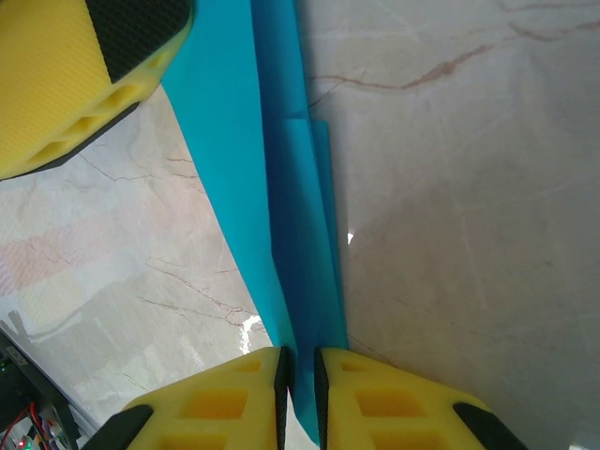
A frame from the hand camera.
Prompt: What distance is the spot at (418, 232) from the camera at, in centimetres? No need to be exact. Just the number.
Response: 7

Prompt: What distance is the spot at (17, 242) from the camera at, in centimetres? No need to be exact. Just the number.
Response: 24

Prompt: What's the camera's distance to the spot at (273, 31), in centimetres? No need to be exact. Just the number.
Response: 7

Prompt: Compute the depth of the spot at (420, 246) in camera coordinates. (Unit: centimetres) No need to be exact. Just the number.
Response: 7

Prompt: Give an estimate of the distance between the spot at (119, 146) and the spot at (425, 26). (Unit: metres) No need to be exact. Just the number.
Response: 0.10

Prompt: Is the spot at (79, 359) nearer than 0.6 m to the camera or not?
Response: yes

